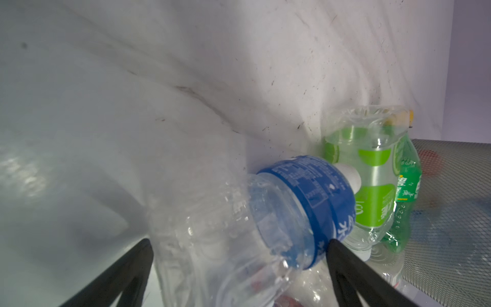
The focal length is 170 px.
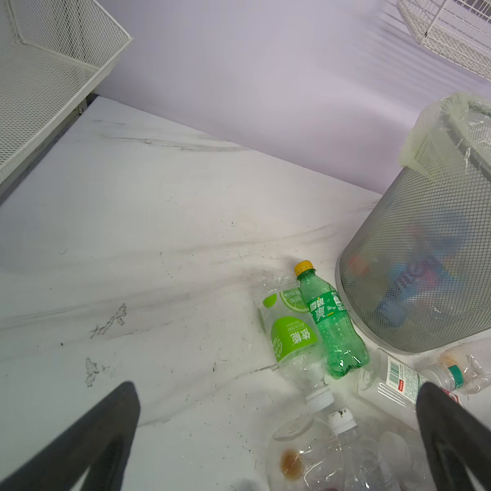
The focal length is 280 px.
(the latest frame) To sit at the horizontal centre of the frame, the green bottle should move left.
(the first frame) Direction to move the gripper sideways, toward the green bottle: right.
